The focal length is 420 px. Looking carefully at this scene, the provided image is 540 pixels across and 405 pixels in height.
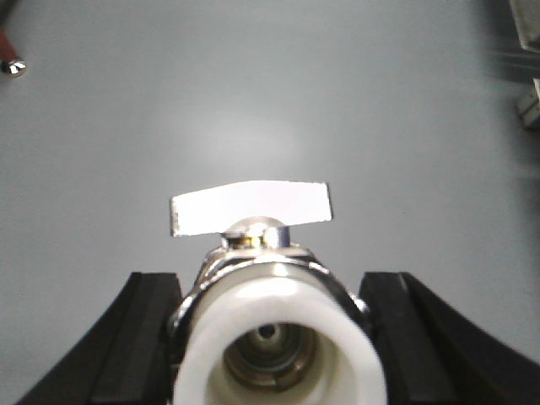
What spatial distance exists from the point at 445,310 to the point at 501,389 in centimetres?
2.9

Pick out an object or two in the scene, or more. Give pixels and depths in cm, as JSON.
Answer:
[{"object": "flat pale lever", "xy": [251, 207], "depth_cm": 12.8}]

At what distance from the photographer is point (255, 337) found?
11.0cm

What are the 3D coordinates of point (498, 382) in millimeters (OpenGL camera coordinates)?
(38, -32, -69)

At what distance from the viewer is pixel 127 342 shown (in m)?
0.087

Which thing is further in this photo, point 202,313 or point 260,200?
point 260,200

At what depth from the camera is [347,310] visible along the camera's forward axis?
9.9cm

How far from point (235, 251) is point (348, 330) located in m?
0.041

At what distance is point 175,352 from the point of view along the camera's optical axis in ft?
0.331

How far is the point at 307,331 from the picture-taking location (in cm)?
11.0

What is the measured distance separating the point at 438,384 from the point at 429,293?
2.6cm

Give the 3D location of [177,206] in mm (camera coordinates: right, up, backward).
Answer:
(-32, -6, -146)

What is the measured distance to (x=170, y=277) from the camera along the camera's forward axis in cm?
11.0

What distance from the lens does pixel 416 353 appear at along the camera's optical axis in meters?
0.087

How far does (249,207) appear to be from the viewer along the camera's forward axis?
0.420ft

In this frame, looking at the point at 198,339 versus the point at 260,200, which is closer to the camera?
the point at 198,339

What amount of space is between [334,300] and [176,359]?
41 mm

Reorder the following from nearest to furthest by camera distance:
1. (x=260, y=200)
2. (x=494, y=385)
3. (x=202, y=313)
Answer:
(x=494, y=385) < (x=202, y=313) < (x=260, y=200)
